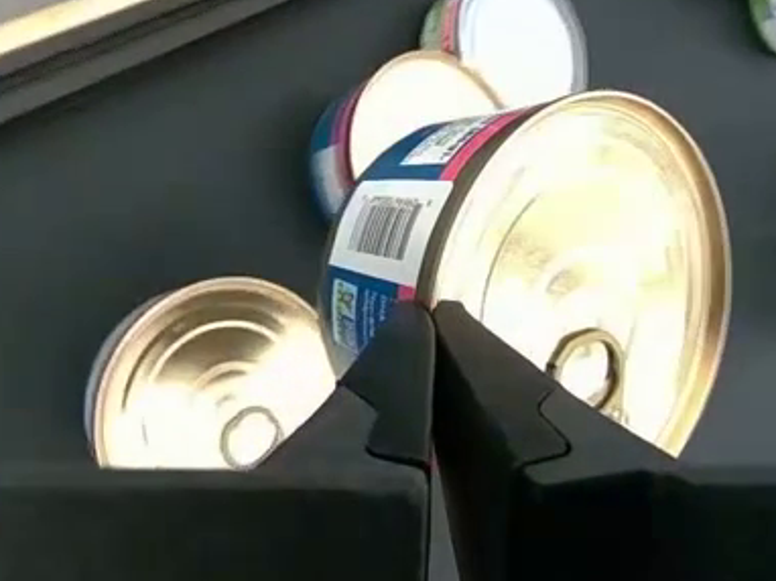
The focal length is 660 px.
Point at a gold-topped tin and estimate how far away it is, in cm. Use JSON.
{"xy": [537, 212], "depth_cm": 12.4}
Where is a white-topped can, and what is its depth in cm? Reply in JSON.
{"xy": [502, 21], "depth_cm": 31.4}
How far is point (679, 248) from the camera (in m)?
0.143
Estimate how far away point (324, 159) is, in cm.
26.8
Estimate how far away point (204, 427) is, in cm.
21.2
